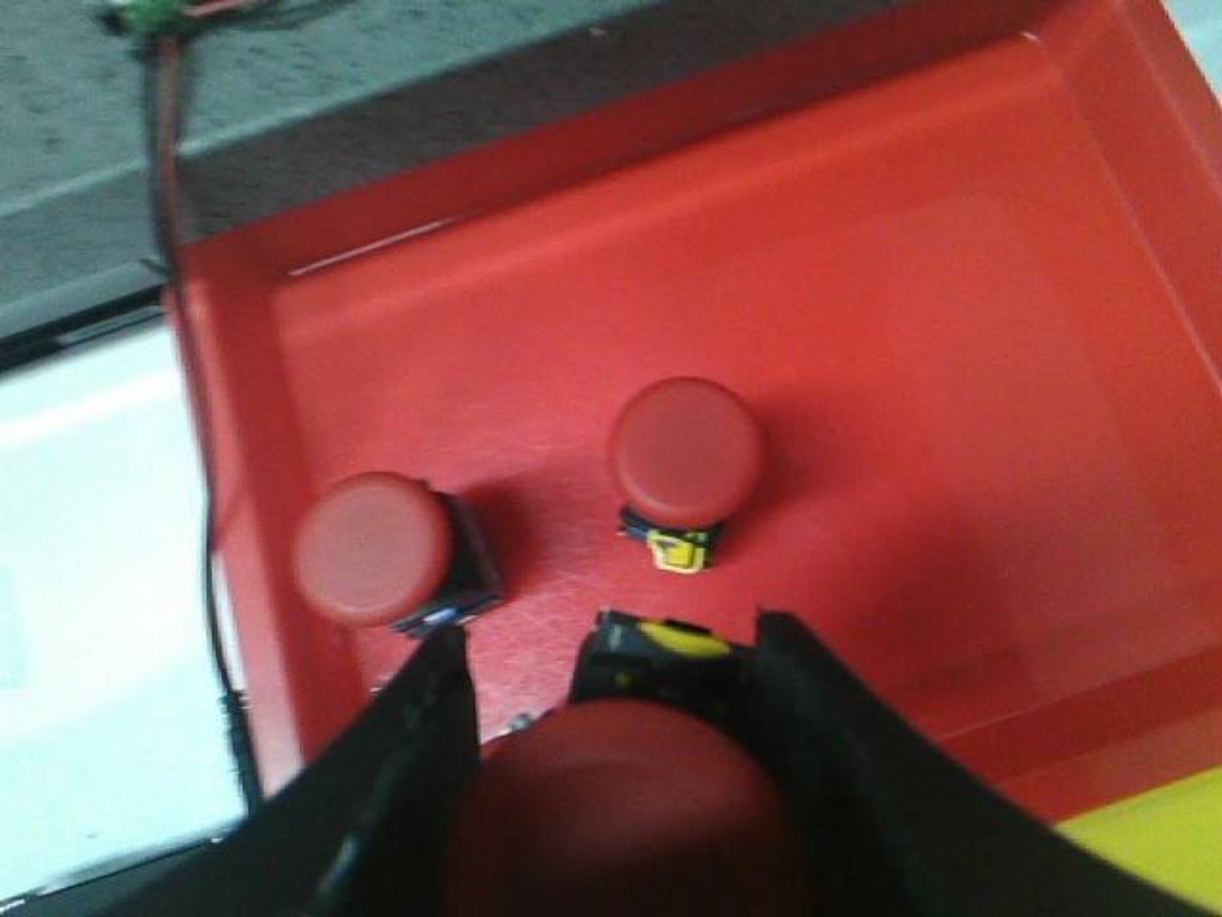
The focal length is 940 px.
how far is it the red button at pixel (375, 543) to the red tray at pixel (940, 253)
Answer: 0.206 m
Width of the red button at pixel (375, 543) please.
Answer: 0.038 m
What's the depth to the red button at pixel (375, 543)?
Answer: 0.229 m
